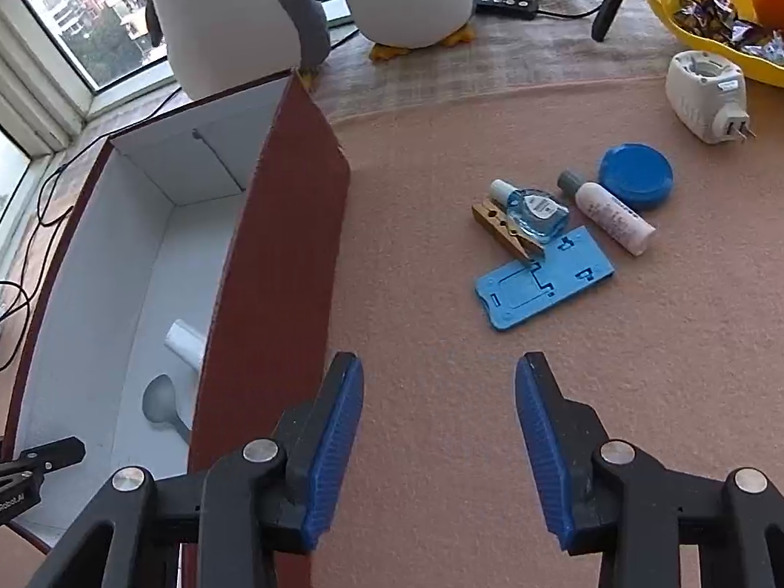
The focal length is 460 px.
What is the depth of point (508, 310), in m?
0.258
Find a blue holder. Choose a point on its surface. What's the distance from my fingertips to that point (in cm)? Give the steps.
Where the fingertips would meet: at (441, 372), depth ≈ 12.9 cm
Blue holder: at (516, 292), depth ≈ 26.2 cm
Ahead = object depth - fingertip depth = 26.2 - 12.9 = 13.3 cm
Right of the fingertips ≈ 4.4 cm
Down from the fingertips ≈ -1.0 cm
Straight-line distance = √(ahead² + right² + down²) = √(13.3² + 4.4² + (-1.0)²) = 14.0 cm
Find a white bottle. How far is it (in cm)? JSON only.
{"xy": [598, 205], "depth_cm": 26.5}
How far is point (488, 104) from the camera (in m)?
0.356
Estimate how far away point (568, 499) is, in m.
0.064
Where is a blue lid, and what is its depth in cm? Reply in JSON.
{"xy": [635, 171], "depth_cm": 27.7}
